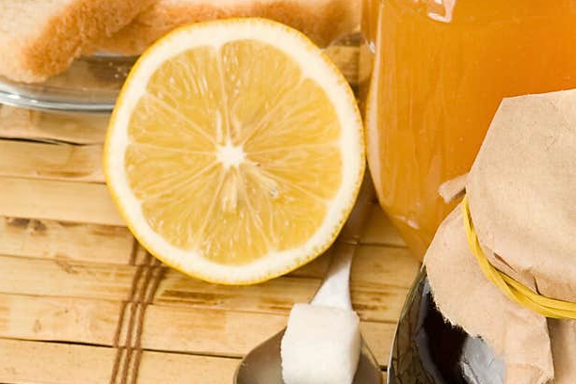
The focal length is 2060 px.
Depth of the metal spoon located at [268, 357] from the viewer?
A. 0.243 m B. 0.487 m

B

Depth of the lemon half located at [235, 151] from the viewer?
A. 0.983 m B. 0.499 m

B

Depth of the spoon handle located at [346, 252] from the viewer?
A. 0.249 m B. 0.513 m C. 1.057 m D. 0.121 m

B

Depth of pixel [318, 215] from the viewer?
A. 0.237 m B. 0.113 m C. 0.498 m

C

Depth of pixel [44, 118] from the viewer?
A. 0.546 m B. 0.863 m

A

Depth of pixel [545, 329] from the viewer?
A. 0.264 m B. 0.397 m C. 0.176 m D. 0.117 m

B

